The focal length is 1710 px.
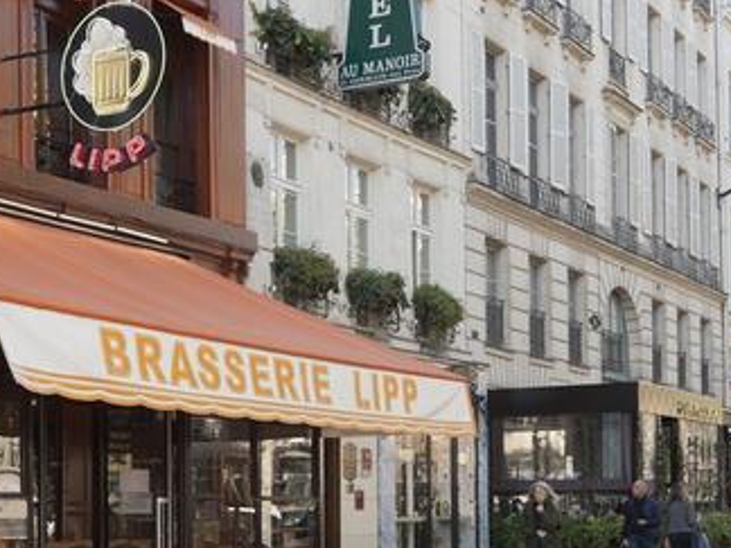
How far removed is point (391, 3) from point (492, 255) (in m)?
7.35

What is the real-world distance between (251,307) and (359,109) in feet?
25.1

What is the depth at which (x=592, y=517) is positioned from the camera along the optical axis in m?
25.9

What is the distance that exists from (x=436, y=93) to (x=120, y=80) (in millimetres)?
10690

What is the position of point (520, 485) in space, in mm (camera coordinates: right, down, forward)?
(2351, 3234, 26454)

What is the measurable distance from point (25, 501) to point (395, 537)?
1031 centimetres

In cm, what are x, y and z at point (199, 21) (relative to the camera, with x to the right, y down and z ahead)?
(-169, -258, 1735)

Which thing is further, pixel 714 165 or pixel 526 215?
pixel 714 165

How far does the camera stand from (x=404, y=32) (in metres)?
20.7

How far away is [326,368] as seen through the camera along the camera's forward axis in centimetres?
1371

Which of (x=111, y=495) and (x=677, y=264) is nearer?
(x=111, y=495)

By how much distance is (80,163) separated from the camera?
1511 centimetres

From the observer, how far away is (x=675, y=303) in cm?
3685

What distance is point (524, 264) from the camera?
92.2 feet

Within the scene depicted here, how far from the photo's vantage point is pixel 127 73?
14373 mm

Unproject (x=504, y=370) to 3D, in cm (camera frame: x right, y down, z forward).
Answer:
(217, 152, 2712)

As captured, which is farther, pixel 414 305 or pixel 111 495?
pixel 414 305

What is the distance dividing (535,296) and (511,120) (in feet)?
10.4

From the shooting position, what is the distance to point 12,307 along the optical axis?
10.3 metres

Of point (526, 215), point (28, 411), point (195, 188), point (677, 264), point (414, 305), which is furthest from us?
point (677, 264)

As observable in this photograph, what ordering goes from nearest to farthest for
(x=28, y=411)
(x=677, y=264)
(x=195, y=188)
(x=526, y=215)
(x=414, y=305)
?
(x=28, y=411), (x=195, y=188), (x=414, y=305), (x=526, y=215), (x=677, y=264)

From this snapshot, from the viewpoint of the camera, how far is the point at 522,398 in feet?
86.0

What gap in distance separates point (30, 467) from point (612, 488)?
46.9 ft
